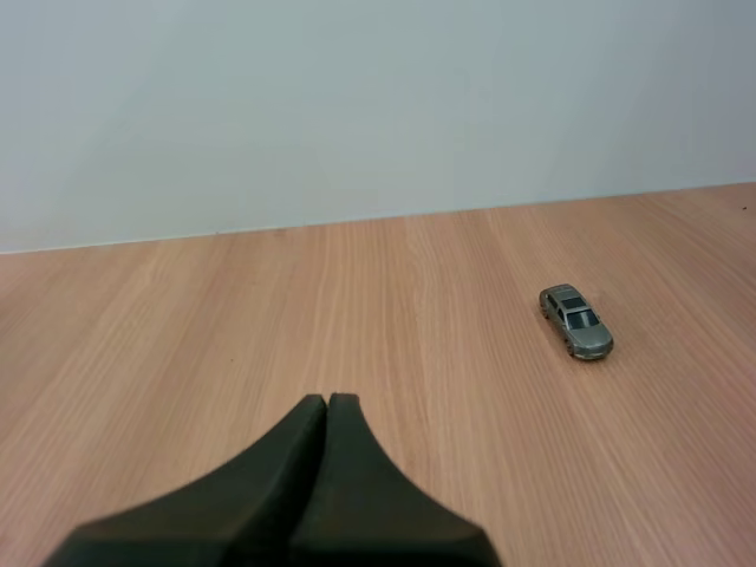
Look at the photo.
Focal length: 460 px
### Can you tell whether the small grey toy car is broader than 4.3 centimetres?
No.

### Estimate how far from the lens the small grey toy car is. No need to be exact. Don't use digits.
Twenty-nine centimetres.

